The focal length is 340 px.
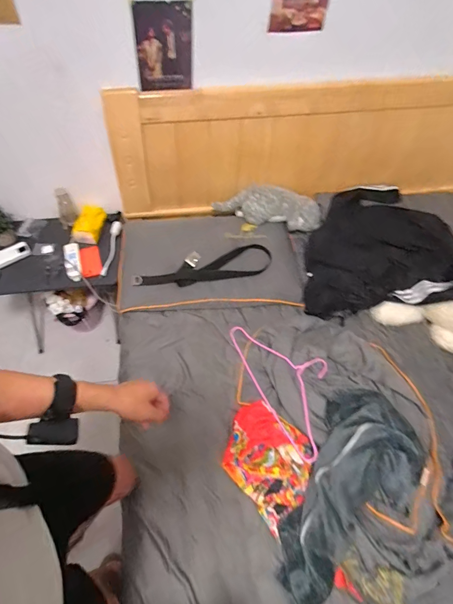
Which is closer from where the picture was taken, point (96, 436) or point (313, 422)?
point (313, 422)

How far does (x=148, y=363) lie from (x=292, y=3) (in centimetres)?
119.9

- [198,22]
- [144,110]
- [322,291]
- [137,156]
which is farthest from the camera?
[322,291]

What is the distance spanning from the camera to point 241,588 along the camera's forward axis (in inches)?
33.55

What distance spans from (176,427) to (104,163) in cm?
126.3

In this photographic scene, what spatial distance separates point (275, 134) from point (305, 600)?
1.367 meters

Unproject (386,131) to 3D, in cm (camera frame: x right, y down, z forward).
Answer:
(62.7, -68.0, 131.7)

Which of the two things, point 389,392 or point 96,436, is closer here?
point 389,392

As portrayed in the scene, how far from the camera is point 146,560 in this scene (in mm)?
914

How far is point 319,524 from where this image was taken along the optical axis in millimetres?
889

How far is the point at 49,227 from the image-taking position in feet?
4.755

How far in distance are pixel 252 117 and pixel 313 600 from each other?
1364mm

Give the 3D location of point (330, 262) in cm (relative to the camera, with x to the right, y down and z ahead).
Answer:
(41.1, -16.7, 136.9)

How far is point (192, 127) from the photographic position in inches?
45.54

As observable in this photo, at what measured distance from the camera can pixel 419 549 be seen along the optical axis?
2.859 feet

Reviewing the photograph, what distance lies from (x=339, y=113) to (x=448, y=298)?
74.5 centimetres

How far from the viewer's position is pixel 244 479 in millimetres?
976

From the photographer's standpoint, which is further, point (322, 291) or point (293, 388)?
point (322, 291)

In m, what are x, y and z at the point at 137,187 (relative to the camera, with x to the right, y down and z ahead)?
(-0.368, -0.478, 1.320)

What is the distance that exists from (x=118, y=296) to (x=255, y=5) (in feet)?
3.341

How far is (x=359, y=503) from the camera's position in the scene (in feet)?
2.863

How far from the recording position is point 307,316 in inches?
48.93

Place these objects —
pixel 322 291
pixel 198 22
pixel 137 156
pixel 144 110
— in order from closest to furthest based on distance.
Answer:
pixel 198 22, pixel 144 110, pixel 137 156, pixel 322 291
